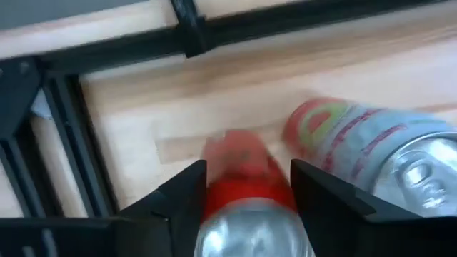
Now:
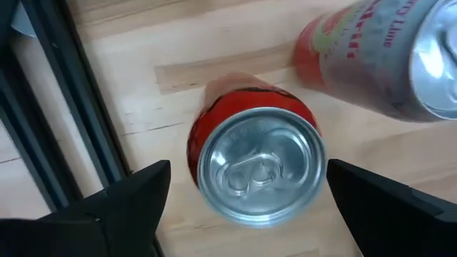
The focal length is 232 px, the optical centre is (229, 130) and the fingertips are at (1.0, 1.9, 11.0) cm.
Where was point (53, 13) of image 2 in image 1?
[68, 97]
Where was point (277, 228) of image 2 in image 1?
out of view
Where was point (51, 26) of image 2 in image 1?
[65, 107]
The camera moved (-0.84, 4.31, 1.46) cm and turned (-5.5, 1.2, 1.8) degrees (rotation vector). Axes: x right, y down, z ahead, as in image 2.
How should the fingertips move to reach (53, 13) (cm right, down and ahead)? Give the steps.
Match in image 1: (68, 97)
Lens distortion: small
Corrected for the turn = (68, 97) rotated by (5.5, -1.2, -1.8) degrees = (56, 79)
Shift in y = 79 - 13 = 66 px
Pixels from centre = 79 - 130 = -51 px
Depth = (focal length * move down - pixels from centre * move ahead) / shift = (232 * 4.31 - (-51) * 1.46) / 66 = (999.92 - (-74.46)) / 66 = 1074.38 / 66 = 16.3 cm
Right of the camera ≈ -12.6 cm
Down from the camera ≈ -8.4 cm
From the fingertips = (right, down, depth) - fingertips = (-12.6, -8.4, 16.3) - (1.0, 1.9, 11.0) = (-13.6, -10.3, 5.3) cm
Between the fingers? no
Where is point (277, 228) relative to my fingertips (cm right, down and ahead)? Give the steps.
Match in image 1: out of view, so can't triangulate
Depth ≈ 24.9 cm
Right of the camera = (x - centre x) * depth / focal length = (277 - 229) * 24.9 / 232 = 5.2 cm
Down from the camera = (y - centre y) * depth / focal length = (228 - 130) * 24.9 / 232 = 10.5 cm
From the fingertips = (right, down, depth) - fingertips = (5.2, 10.5, 24.9) - (1.0, 1.9, 11.0) = (4.2, 8.6, 13.9) cm
Between the fingers? no
